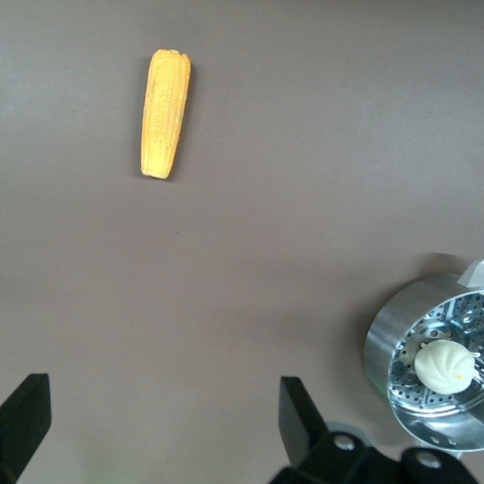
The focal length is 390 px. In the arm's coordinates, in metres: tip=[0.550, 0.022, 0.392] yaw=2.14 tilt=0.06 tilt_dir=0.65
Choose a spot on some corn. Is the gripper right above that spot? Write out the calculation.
Corn: pixel (167, 80)
Where the gripper would land: (182, 235)
Gap right in the picture ~ -0.014 m
Gap up in the picture ~ 0.198 m
Picture right, in the arm's axes = (cos(yaw), sin(yaw)) = (cos(2.14), sin(2.14)) = (-0.539, 0.842)
Picture up, in the arm's axes = (-sin(yaw), cos(yaw)) = (-0.842, -0.539)
Move = gap right * picture right + gap up * picture up = -0.014 * (-0.539, 0.842) + 0.198 * (-0.842, -0.539) = (-0.159, -0.119) m
Goal = tip + move = (0.550, 0.022) + (-0.159, -0.119) = (0.391, -0.097) m
Length of the move = sqrt((-0.159)**2 + (-0.119)**2) = 0.199 m
Lined up (within 0.02 m)? 0.199 >= 0.02, so no
